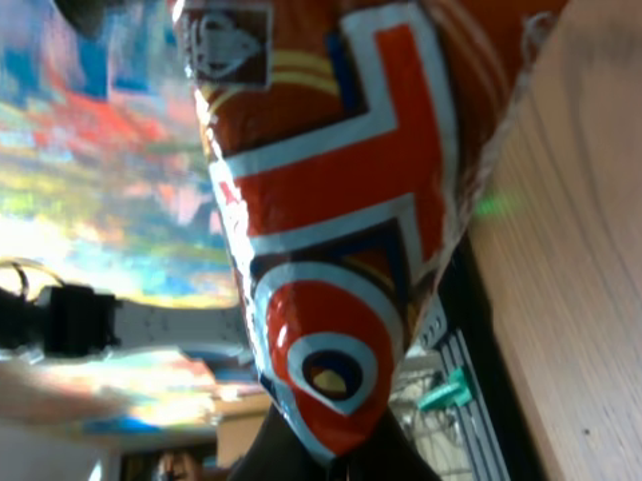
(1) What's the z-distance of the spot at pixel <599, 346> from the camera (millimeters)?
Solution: 200 mm.
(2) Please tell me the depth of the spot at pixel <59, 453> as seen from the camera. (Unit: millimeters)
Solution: 3259 mm.
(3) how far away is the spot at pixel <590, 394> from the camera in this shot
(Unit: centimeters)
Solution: 21.0 cm.
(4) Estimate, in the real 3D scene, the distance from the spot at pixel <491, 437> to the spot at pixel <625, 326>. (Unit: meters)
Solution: 0.134 m.
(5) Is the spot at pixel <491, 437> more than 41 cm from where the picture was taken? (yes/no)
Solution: No.
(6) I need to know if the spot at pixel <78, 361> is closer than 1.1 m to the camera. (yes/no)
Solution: Yes.
